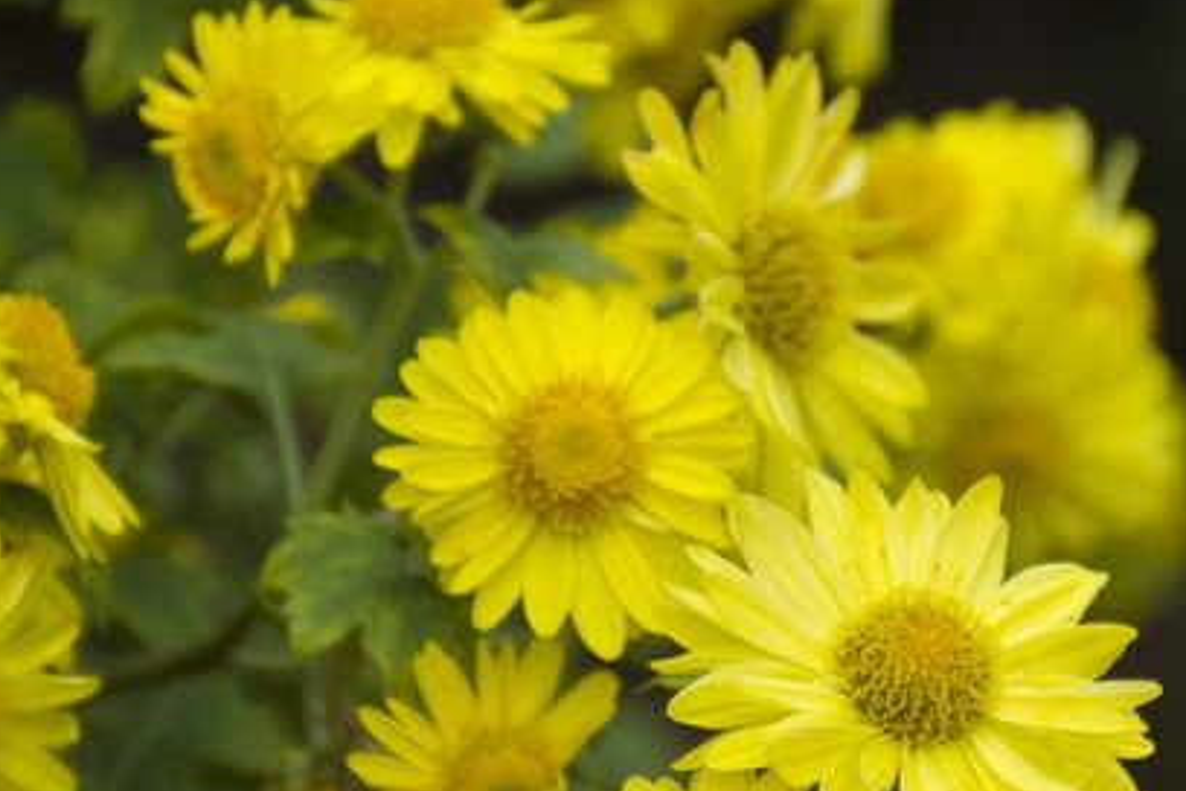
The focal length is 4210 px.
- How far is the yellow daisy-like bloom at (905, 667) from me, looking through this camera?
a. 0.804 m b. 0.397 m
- b. 0.397 m
